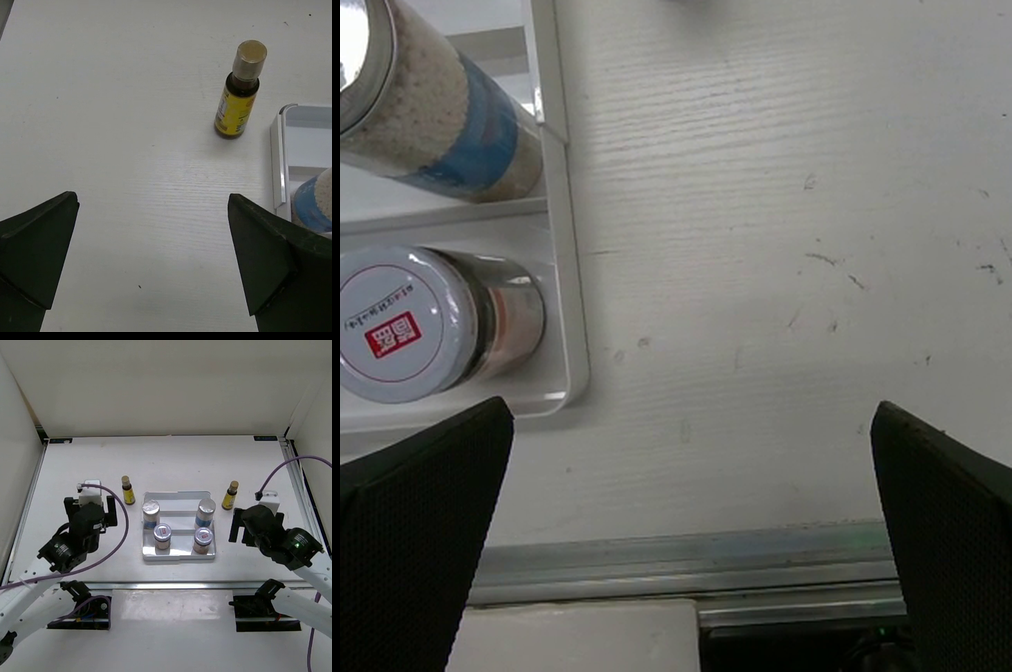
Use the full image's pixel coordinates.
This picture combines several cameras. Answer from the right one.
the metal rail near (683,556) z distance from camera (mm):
333
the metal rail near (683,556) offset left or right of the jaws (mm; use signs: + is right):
-11
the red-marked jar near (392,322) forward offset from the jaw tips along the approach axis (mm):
69
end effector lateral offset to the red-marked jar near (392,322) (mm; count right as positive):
-116
